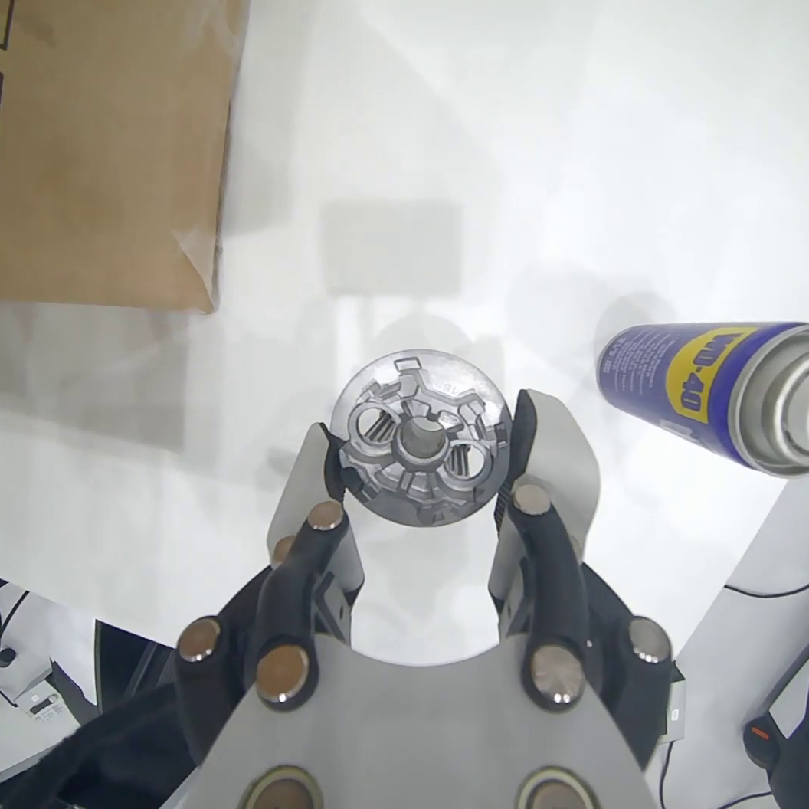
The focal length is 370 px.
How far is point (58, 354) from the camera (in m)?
0.205
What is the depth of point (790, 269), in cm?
17.7
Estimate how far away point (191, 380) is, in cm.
20.6
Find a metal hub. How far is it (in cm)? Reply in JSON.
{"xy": [417, 468], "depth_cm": 11.6}
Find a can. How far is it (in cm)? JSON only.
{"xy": [694, 391], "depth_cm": 11.6}
